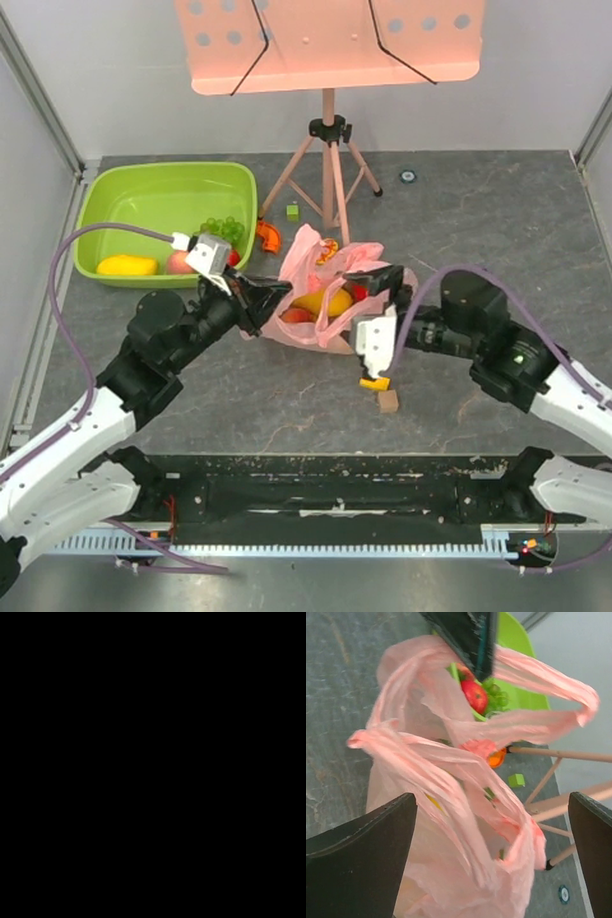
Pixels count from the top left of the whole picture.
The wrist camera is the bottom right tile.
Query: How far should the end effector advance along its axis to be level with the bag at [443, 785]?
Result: Close to 24 mm.
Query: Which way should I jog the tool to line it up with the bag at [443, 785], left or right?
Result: My answer: left.
